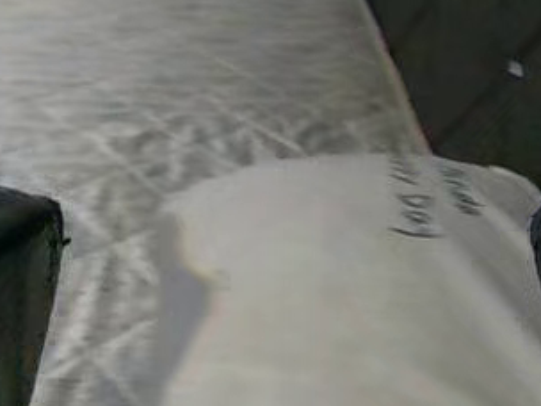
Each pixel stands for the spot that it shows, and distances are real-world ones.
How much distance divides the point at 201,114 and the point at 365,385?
0.56m

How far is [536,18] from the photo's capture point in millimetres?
640

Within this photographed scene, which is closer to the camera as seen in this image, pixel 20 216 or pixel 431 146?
pixel 20 216

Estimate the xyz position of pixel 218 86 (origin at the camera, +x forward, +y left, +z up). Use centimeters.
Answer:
(93.9, 6.9, 15.2)

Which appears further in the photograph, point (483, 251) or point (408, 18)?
point (408, 18)

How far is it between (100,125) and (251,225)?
0.38 meters

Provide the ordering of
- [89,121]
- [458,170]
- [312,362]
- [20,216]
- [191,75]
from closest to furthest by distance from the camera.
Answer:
[20,216], [312,362], [458,170], [89,121], [191,75]

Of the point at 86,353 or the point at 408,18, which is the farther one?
the point at 408,18

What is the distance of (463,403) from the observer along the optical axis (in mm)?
358

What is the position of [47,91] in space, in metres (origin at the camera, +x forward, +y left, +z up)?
(0.873, 0.275, 0.137)

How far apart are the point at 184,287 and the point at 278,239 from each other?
0.254 feet

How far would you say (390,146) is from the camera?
34.44 inches

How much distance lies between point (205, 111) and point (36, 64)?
0.777 ft

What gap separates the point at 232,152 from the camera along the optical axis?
82.2cm

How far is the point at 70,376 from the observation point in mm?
549

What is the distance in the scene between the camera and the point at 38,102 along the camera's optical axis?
0.85m

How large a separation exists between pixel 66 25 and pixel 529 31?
0.65m

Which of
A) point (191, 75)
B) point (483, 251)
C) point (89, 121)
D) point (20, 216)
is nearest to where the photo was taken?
point (20, 216)

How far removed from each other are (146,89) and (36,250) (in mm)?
843

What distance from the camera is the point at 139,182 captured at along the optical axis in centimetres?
75.2

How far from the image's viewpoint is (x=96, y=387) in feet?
1.79

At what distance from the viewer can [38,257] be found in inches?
3.63

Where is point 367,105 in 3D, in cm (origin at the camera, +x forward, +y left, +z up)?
(94.9, -12.7, 12.7)
